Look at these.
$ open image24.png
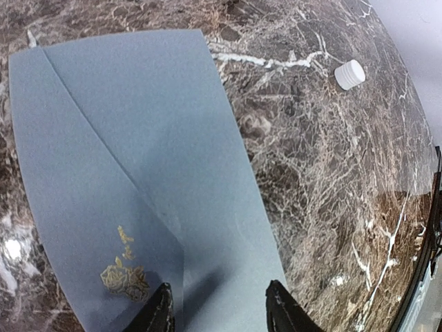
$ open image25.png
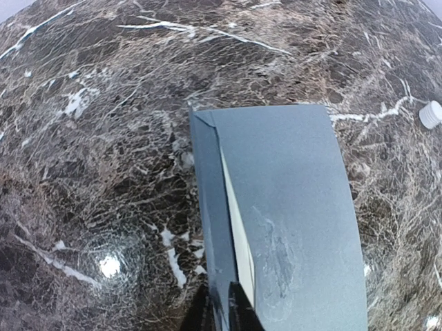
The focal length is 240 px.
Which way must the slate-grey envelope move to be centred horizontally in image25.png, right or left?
Left

